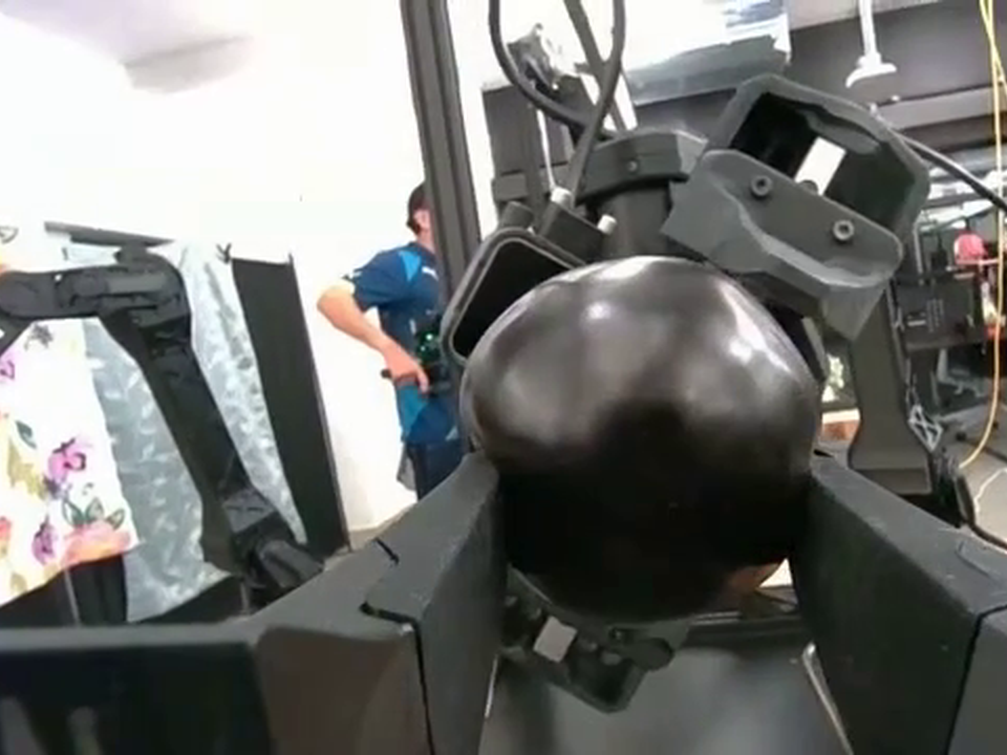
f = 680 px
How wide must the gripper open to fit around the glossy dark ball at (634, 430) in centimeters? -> 4.5
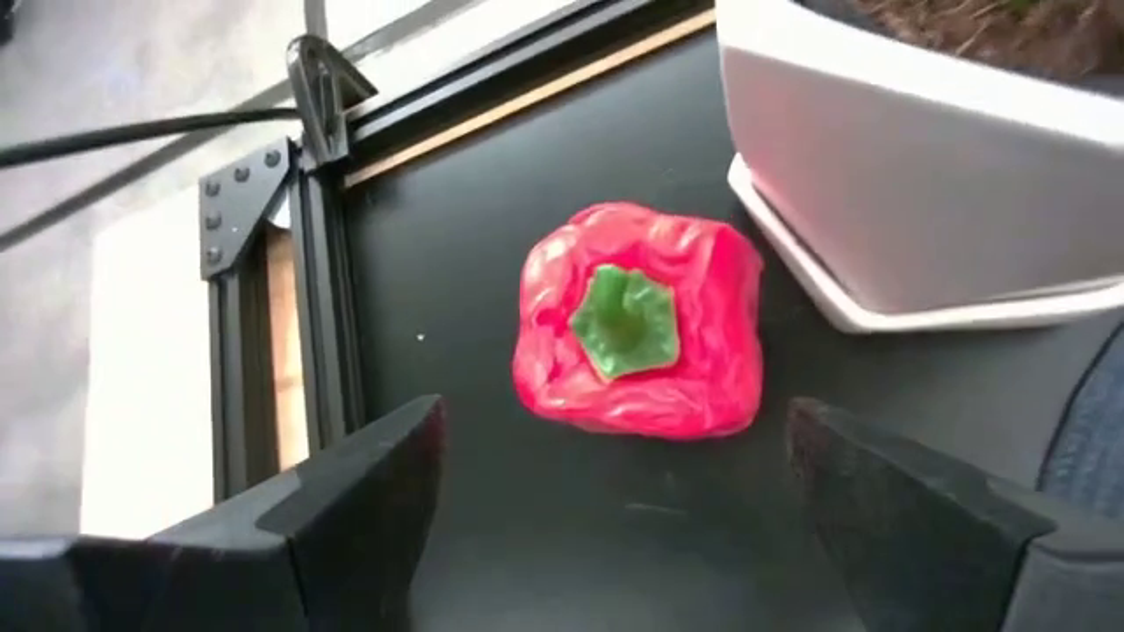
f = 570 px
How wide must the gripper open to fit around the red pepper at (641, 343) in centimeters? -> 6.2
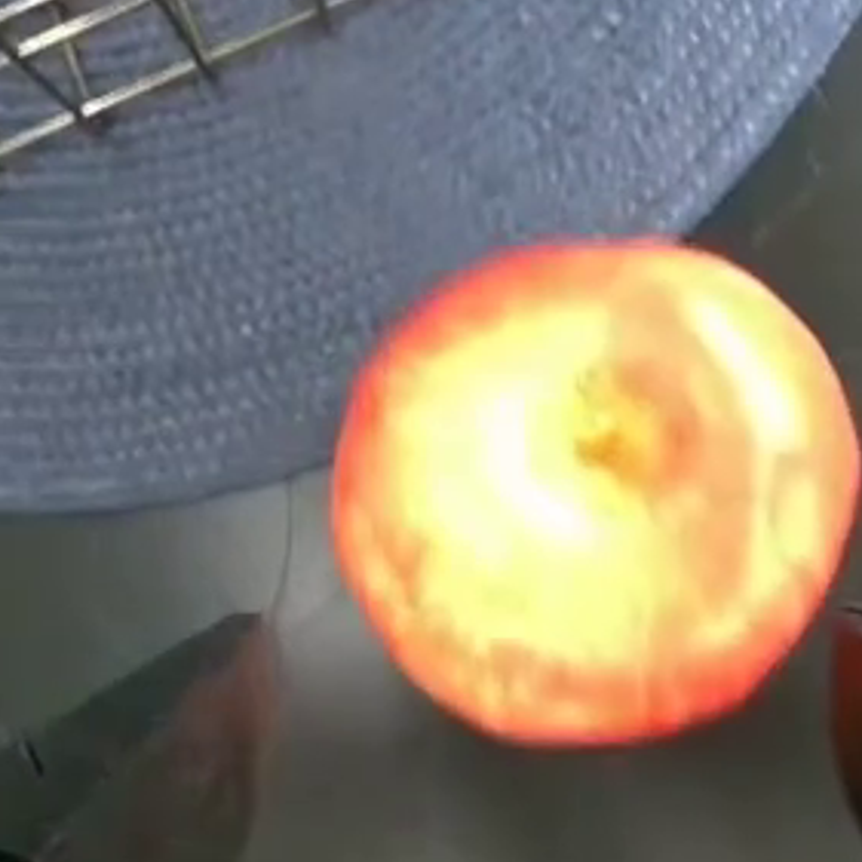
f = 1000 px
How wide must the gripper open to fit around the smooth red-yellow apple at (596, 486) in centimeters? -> 6.8
